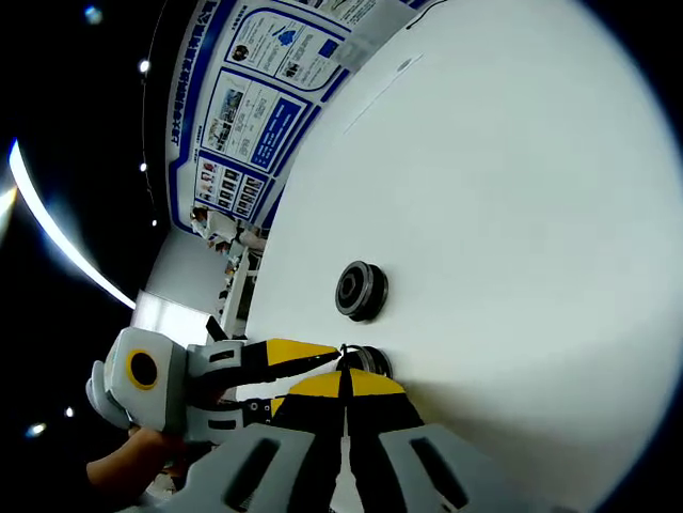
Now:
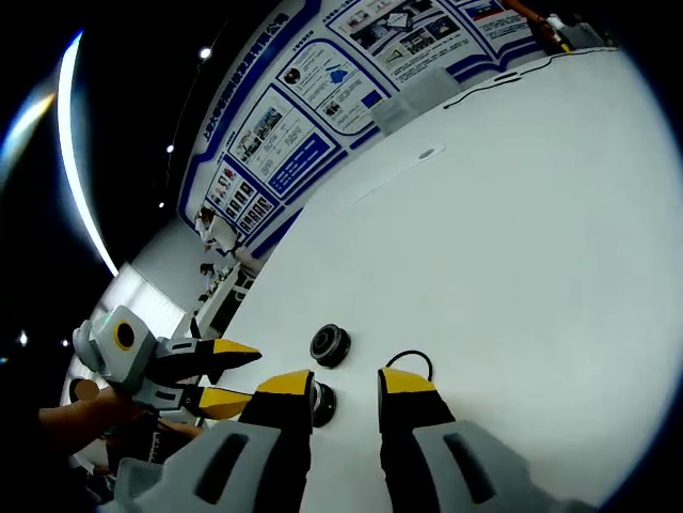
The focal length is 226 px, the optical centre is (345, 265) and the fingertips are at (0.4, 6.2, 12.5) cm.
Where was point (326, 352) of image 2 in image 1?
[357, 301]
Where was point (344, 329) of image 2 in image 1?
[374, 265]
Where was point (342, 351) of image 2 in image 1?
[379, 294]
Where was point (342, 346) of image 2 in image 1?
[377, 288]
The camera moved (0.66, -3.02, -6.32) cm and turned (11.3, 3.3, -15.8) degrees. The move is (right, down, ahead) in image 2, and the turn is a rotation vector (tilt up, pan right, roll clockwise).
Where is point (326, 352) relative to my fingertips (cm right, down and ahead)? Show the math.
In image 1: (357, 301)
Lens distortion: small
Corrected for the turn = (357, 301) rotated by (-11.3, -3.3, 15.8) degrees = (327, 348)
Disparity in y = 348 - 352 = -4 px, too small to triangulate
Depth by eye: about 20.5 cm
Right of the camera: about -1.9 cm
Down from the camera: about 8.3 cm
Offset = (right, down, depth) - fingertips = (-1.9, 8.3, 20.5) - (0.4, 6.2, 12.5) = (-2.3, 2.1, 8.0) cm
Between the fingers? no
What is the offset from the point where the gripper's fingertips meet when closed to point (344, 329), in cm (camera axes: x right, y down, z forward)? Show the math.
In image 1: (374, 265)
Lens distortion: too large to triangulate
Depth by eye: about 22.5 cm
Right of the camera: about -0.2 cm
Down from the camera: about 6.6 cm
Offset = (right, down, depth) - fingertips = (-0.2, 6.6, 22.5) - (0.4, 6.2, 12.5) = (-0.6, 0.4, 10.0) cm
Between the fingers? no
